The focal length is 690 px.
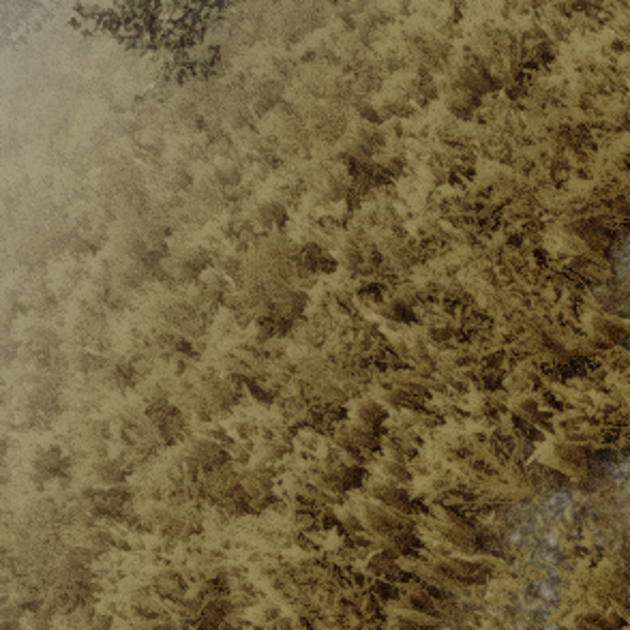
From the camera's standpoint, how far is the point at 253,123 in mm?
6907

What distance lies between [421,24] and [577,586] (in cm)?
393

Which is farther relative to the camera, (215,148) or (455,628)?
(215,148)

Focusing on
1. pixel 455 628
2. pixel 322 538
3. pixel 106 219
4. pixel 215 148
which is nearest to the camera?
pixel 455 628

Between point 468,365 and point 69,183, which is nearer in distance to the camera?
point 468,365

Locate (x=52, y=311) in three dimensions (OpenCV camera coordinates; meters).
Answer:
(-2.93, -0.05, 7.36)

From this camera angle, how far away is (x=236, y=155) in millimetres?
6552

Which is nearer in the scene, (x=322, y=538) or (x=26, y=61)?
(x=322, y=538)

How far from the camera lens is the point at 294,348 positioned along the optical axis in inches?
164

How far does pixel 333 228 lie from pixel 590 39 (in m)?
2.12

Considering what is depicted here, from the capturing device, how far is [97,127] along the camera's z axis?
28.7 ft

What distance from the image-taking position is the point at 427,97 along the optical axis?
5.00 metres

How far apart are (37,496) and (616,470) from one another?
417 centimetres

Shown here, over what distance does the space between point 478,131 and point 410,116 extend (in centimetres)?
77

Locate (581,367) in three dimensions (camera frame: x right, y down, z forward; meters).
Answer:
(1.27, 0.23, 3.53)

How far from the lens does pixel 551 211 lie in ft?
12.8

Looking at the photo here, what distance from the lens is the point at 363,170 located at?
557 cm

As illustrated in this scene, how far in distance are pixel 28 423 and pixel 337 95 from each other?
4417 millimetres

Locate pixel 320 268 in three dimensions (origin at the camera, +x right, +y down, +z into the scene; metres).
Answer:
(0.02, -0.38, 5.36)

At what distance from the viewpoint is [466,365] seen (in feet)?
12.9

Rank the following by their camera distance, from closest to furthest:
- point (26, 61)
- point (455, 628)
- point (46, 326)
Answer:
point (455, 628) → point (46, 326) → point (26, 61)

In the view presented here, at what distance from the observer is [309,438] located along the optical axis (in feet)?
13.6

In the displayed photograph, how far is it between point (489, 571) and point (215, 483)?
2.06 meters
